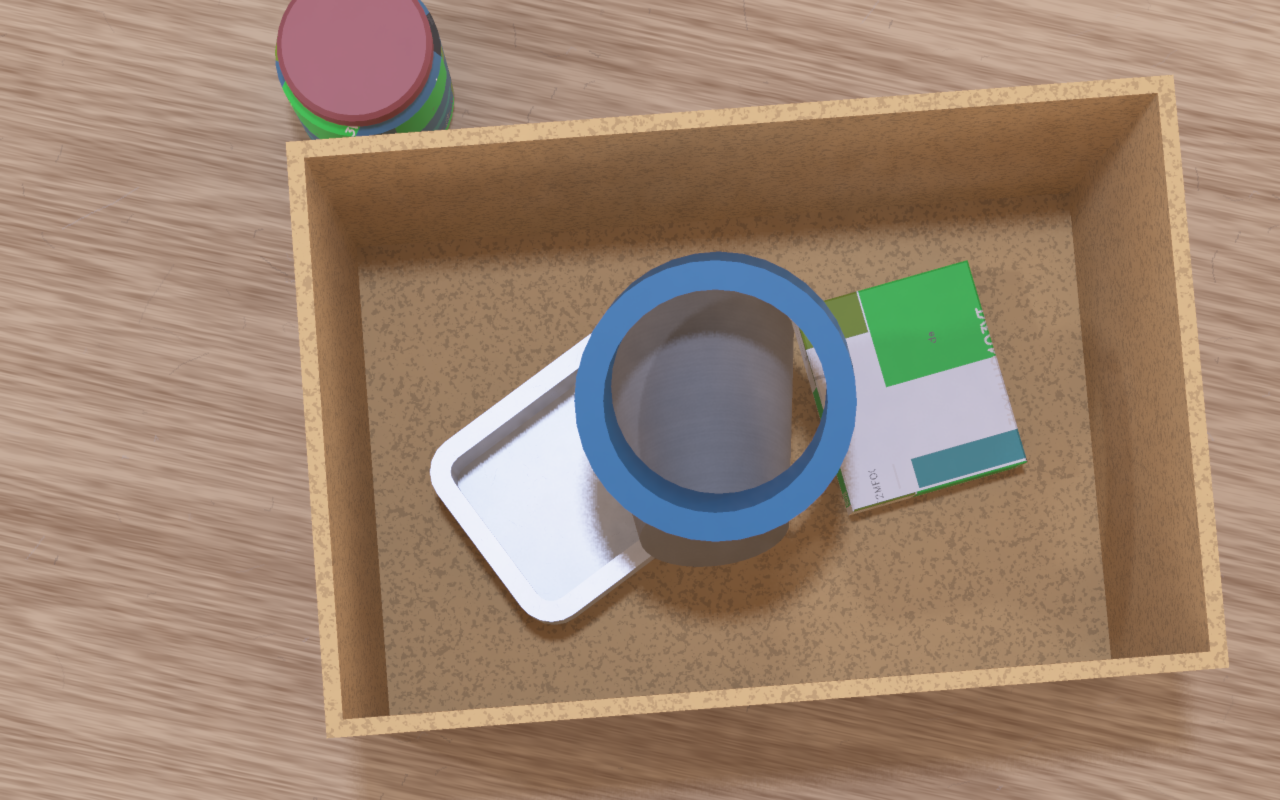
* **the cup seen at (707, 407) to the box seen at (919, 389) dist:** 0.5 ft
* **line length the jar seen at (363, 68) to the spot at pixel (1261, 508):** 1.3 ft
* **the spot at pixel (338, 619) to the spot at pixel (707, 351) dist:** 0.6 ft
